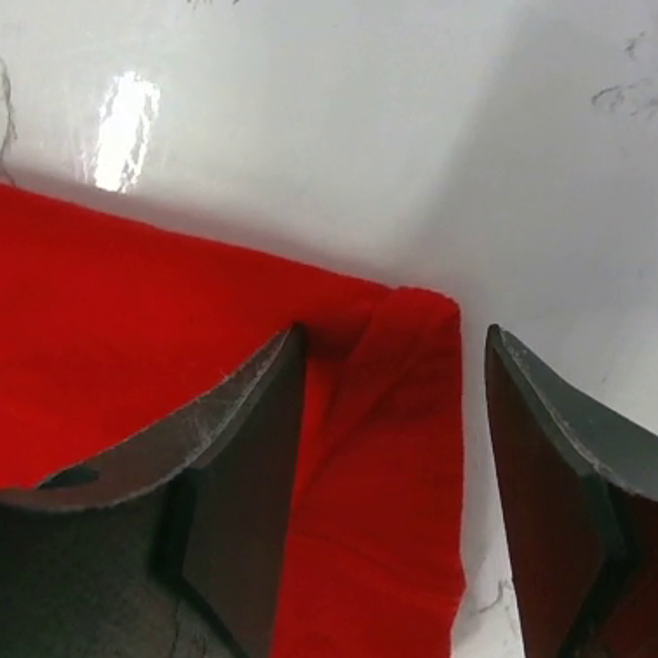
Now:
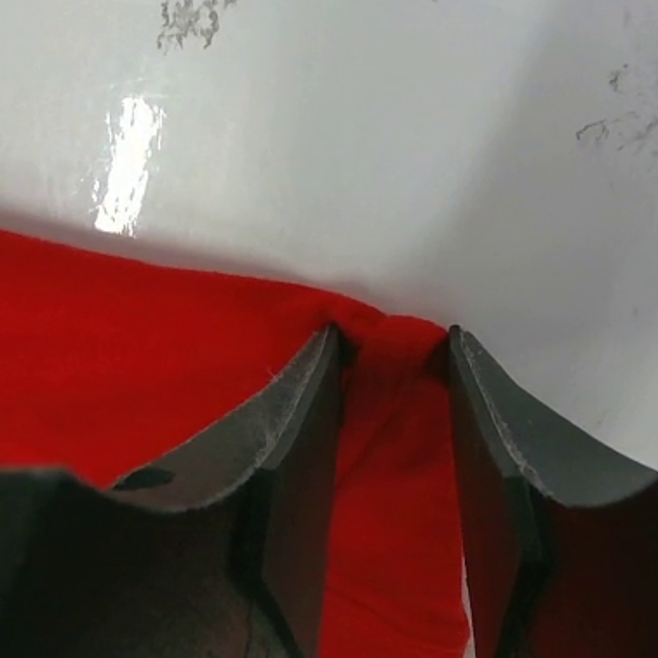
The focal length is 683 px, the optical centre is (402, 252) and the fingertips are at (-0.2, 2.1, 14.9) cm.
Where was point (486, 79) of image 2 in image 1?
[506, 42]
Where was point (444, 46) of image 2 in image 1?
[467, 8]
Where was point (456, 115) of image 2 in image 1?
[475, 77]
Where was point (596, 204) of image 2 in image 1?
[607, 168]
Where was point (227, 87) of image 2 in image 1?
[253, 44]
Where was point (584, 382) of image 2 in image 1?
[581, 349]
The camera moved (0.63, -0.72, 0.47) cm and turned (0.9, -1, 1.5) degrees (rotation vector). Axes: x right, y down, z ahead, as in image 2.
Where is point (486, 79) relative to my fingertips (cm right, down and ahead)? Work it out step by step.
Same point in image 1: (506, 42)
Lens distortion: small
Without the rotation = (506, 42) rotated by (-0.9, 1, -1.5) degrees = (512, 50)
Parallax in y = 50 - 79 = -29 px
Pixels from centre = 50 - 252 = -202 px
Depth = (focal length * move down - pixels from centre * move ahead) / parallax = (683 * (-0.72) - (-202) * 0.47) / (-29) = (-491.76 - (-94.94)) / (-29) = -396.82 / (-29) = 13.7 cm
Right of the camera = (x - centre x) * depth / focal length = (486 - 402) * 13.7 / 683 = 1.7 cm
Down from the camera = (y - centre y) * depth / focal length = (79 - 252) * 13.7 / 683 = -3.5 cm
Offset = (right, down, depth) - fingertips = (1.7, -3.5, 13.7) - (-0.2, 2.1, 14.9) = (1.9, -5.6, -1.2) cm
Would the fingertips close on that exact spot? no
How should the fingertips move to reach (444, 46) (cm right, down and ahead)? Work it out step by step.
Same point in image 1: (467, 8)
Lens distortion: small
Without the rotation = (467, 8) rotated by (-0.9, 1, -1.5) degrees = (472, 18)
Parallax in x = 472 - 444 = 28 px
Pixels from centre = 472 - 402 = 70 px
Depth = (focal length * move right - pixels from centre * move ahead) / parallax = (683 * 0.63 - 70 * 0.47) / 28 = (430.29 - 32.9) / 28 = 397.39 / 28 = 14.2 cm
Right of the camera = (x - centre x) * depth / focal length = (444 - 402) * 14.2 / 683 = 0.9 cm
Down from the camera = (y - centre y) * depth / focal length = (46 - 252) * 14.2 / 683 = -4.3 cm
Offset = (right, down, depth) - fingertips = (0.9, -4.3, 14.2) - (-0.2, 2.1, 14.9) = (1.1, -6.4, -0.7) cm
Would the fingertips close on that exact spot? no
